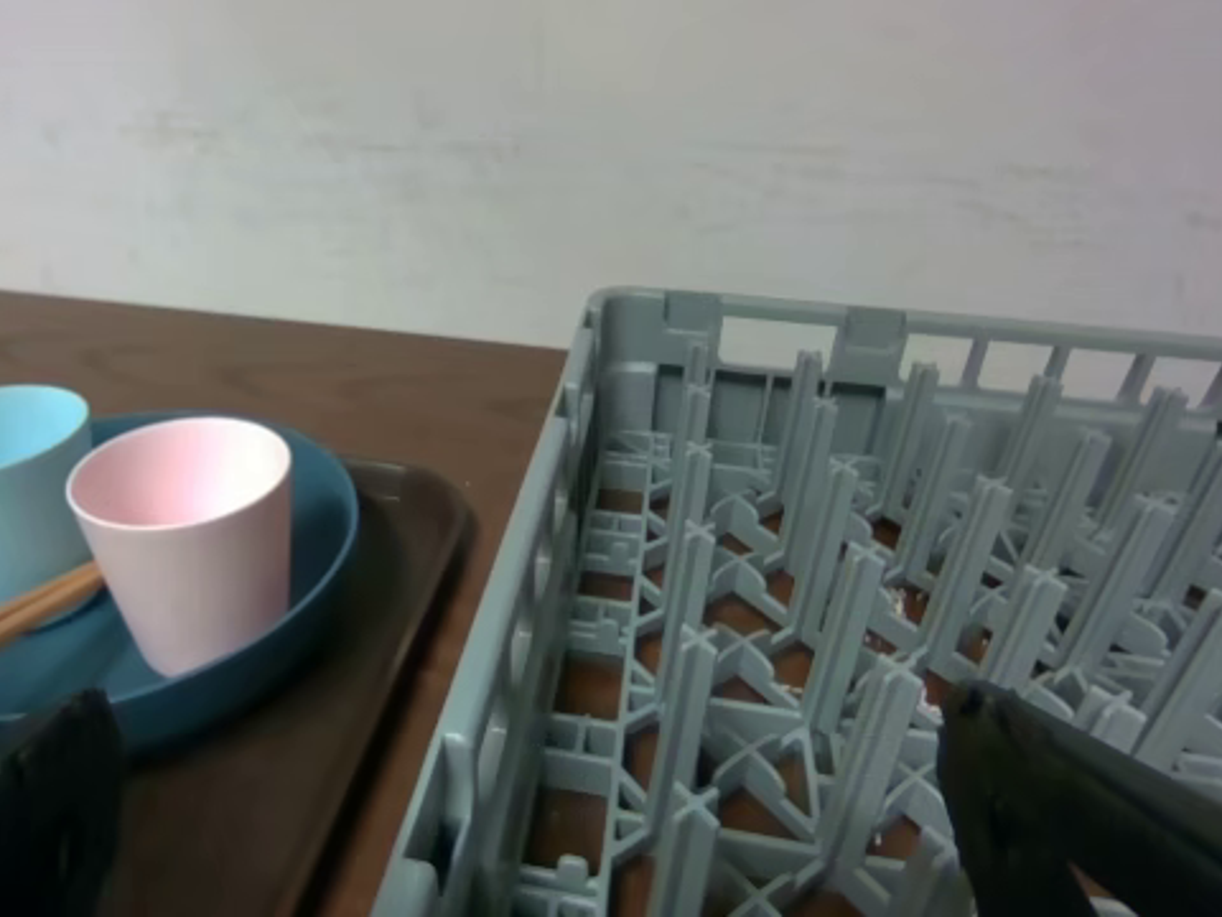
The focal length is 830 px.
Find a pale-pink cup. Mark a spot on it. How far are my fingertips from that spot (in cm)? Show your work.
Where the fingertips would meet: pixel (510, 758), depth ≈ 9.5 cm
Pale-pink cup: pixel (182, 487), depth ≈ 32.4 cm
Forward = object depth - fingertip depth = 32.4 - 9.5 = 22.9 cm
Right of the fingertips ≈ -13.0 cm
Down from the fingertips ≈ -2.2 cm
Total distance = √(forward² + right² + down²) = √(22.9² + (-13.0)² + (-2.2)²) = 26.4 cm
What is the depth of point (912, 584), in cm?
38.5
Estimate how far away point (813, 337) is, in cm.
52.2
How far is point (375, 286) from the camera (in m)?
0.639
